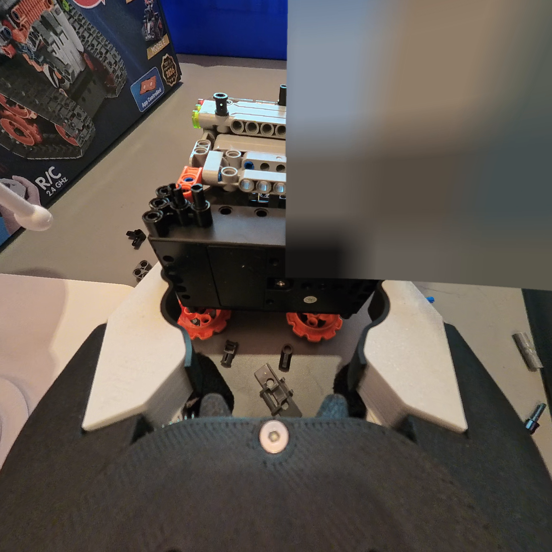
The range from the camera to the black base block at pixel x=238, y=268 is 10.6 centimeters.
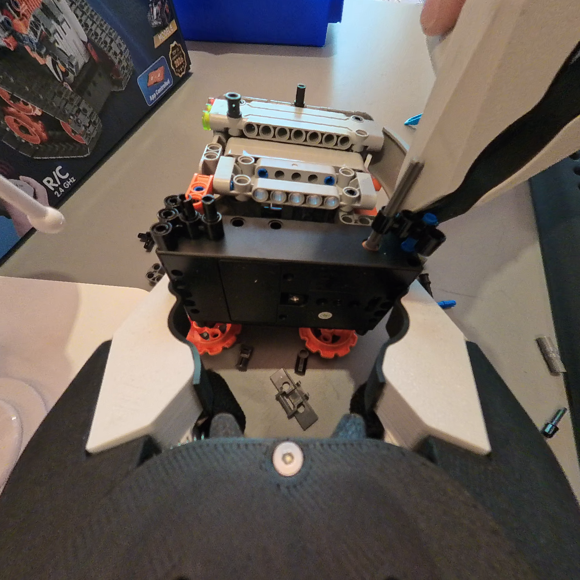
The range from the camera to the dark pin at pixel x=554, y=422 is 15.1 centimeters.
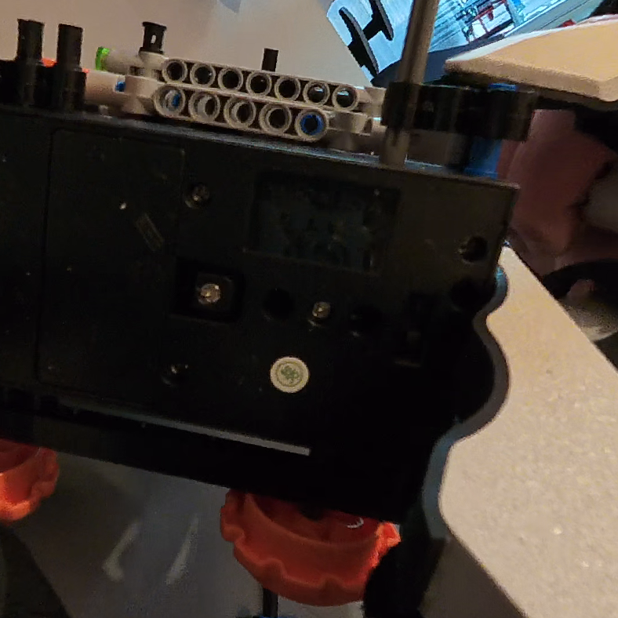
The range from the camera to the black boxy brick-built model at pixel x=209, y=280 is 11.3 centimeters.
